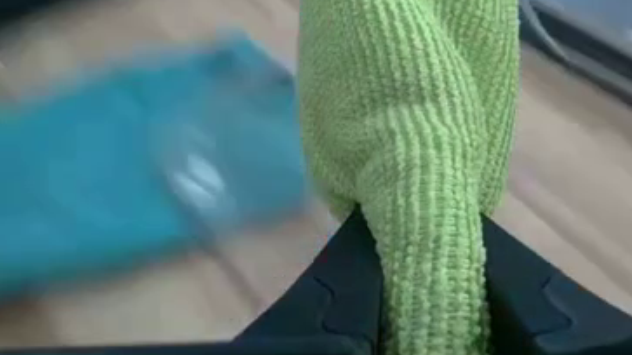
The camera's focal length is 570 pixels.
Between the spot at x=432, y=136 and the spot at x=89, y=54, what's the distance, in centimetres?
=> About 35.1 centimetres.
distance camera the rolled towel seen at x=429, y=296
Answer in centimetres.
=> 7.5 centimetres or so.
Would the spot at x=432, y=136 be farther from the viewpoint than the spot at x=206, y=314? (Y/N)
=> N
